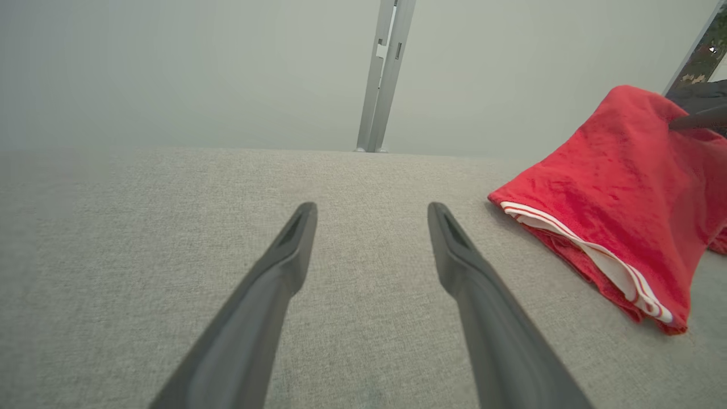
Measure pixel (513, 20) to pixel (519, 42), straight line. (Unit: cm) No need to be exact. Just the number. 7
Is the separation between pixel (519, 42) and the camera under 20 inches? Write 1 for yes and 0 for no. 0
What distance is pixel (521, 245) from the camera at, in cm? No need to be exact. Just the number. 27
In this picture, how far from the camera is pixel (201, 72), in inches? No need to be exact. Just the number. 21
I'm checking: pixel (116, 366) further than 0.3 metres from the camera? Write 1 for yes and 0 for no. 0
